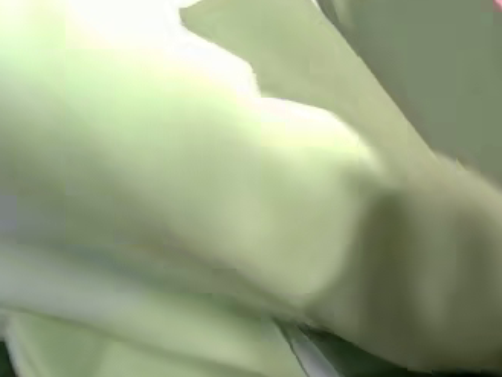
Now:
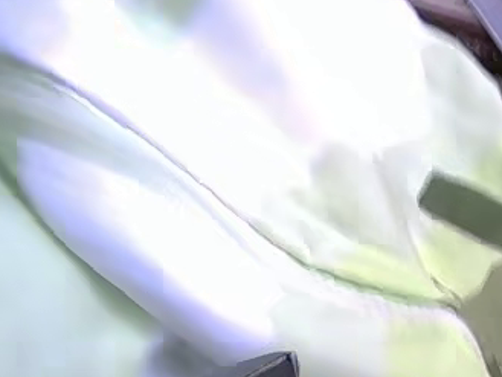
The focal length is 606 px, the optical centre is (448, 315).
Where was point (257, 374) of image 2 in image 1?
on the gripper
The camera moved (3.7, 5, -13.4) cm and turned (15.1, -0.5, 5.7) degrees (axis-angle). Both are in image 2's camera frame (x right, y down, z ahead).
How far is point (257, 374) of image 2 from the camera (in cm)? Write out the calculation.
Match in image 1: it moves with the camera, so can't triangulate
Depth: about 8.7 cm
